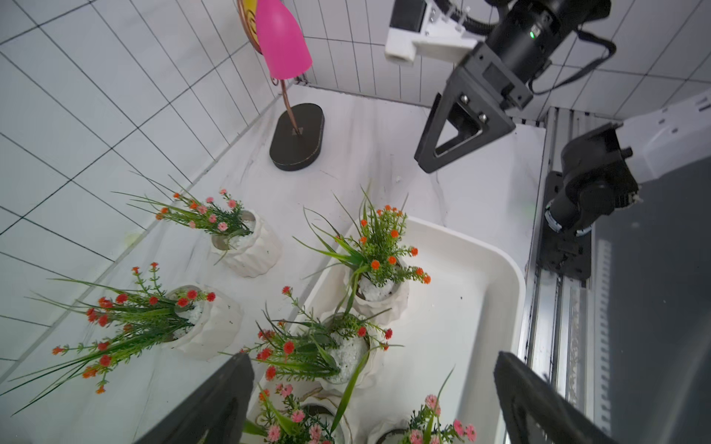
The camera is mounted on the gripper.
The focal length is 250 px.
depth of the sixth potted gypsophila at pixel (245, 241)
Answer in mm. 382 millimetres
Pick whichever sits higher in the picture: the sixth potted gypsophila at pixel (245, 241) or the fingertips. The sixth potted gypsophila at pixel (245, 241)
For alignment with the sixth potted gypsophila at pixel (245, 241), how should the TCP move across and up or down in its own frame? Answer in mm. Left 187 millimetres, down 108 millimetres
